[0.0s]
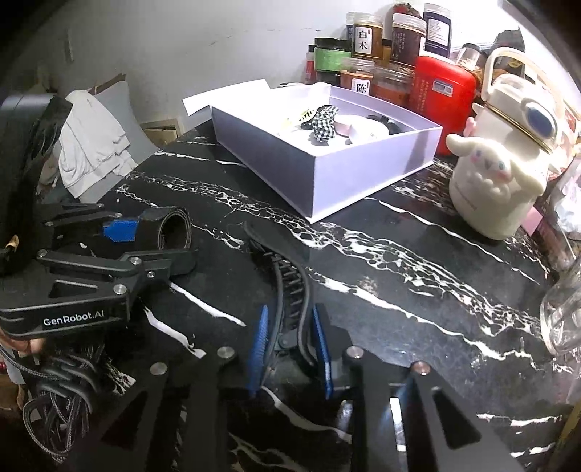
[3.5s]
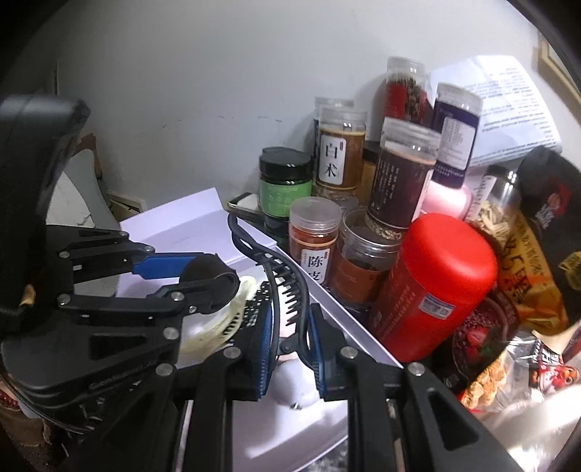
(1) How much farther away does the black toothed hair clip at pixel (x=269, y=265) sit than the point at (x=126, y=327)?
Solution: 7.6cm
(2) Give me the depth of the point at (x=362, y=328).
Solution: 19.9cm
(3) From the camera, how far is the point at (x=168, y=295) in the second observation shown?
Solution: 10.2cm
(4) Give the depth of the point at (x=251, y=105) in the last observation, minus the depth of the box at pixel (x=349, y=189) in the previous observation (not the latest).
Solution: 17.3cm
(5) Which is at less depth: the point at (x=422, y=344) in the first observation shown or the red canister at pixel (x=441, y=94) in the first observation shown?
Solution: the point at (x=422, y=344) in the first observation shown
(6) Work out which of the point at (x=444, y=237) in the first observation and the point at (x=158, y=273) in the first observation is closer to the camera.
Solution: the point at (x=158, y=273) in the first observation
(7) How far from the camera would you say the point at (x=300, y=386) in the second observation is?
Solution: 17.2cm
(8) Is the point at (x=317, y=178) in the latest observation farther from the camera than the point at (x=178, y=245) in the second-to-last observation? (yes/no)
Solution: yes
